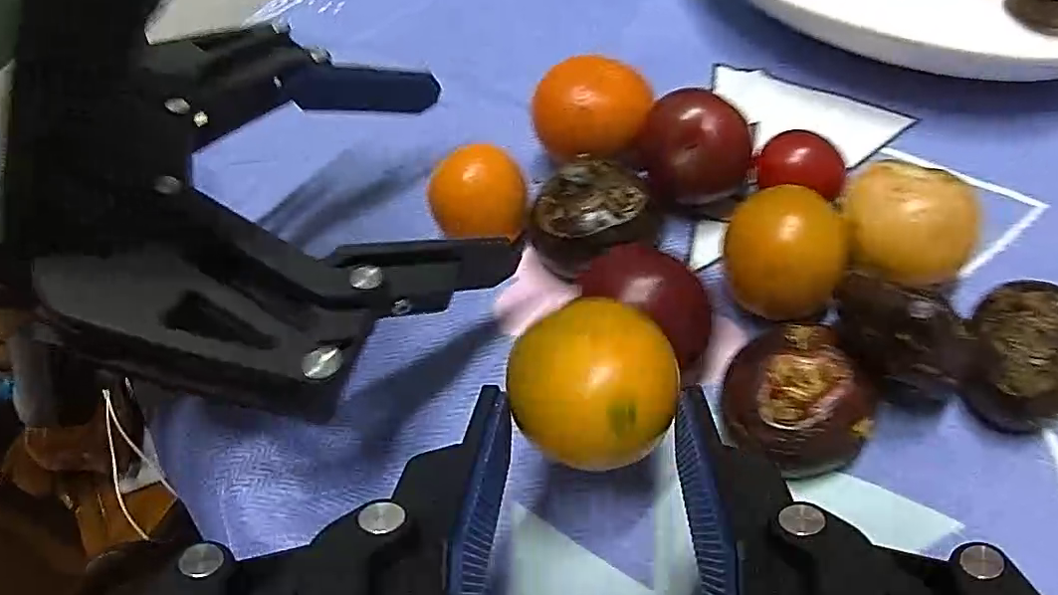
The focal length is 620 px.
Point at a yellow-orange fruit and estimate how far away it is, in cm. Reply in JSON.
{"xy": [593, 383], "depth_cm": 11.2}
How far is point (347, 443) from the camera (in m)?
0.175
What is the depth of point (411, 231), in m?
0.232
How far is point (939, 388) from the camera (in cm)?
13.1
